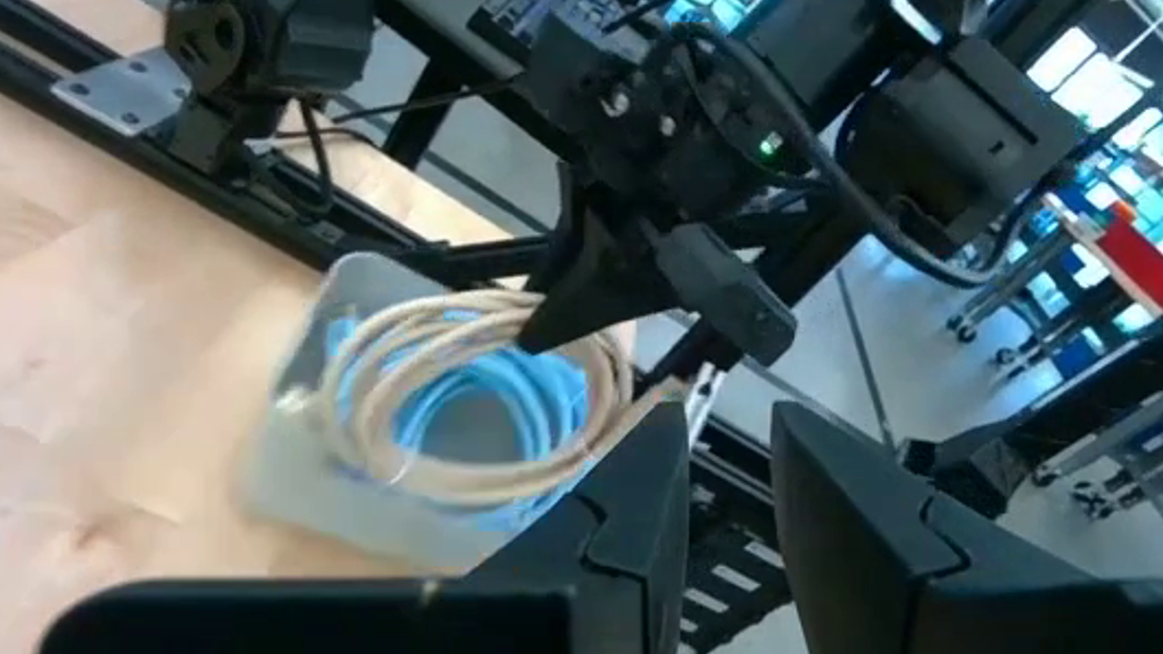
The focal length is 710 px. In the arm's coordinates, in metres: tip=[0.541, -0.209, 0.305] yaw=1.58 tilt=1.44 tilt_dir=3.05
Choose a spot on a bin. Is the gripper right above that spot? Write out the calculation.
Bin: pixel (303, 475)
Spot straight below the gripper: below the image
Gap right in the image ≈ -0.040 m
Gap up in the image ≈ 0.179 m
Image right, in the arm's axes = (cos(yaw), sin(yaw)) = (cos(1.58), sin(1.58)) = (-0.009, 1.000)
Image up, in the arm's axes = (-sin(yaw), cos(yaw)) = (-1.000, -0.009)
Move = gap right × image right + gap up × image up = -0.040 × (-0.009, 1.000) + 0.179 × (-1.000, -0.009) = (-0.179, -0.042) m
Target = tip + move = (0.541, -0.209) + (-0.179, -0.042) = (0.362, -0.251) m
Length of the move = √((-0.179)² + (-0.042)²) = 0.184 m
Lined up (within 0.02 m)? 0.184 ≥ 0.02, so no
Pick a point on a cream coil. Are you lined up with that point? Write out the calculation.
Cream coil: pixel (468, 437)
Spot straight below the gripper: below the image
Gap right in the image ≈ 0.022 m
Gap up in the image ≈ 0.214 m
Image right, in the arm's axes = (cos(yaw), sin(yaw)) = (cos(1.58), sin(1.58)) = (-0.009, 1.000)
Image up, in the arm's axes = (-sin(yaw), cos(yaw)) = (-1.000, -0.009)
Move = gap right × image right + gap up × image up = 0.022 × (-0.009, 1.000) + 0.214 × (-1.000, -0.009) = (-0.214, 0.020) m
Target = tip + move = (0.541, -0.209) + (-0.214, 0.020) = (0.327, -0.189) m
Length of the move = √((-0.214)² + 0.020²) = 0.215 m
Lined up (within 0.02 m)? 0.215 ≥ 0.02, so no
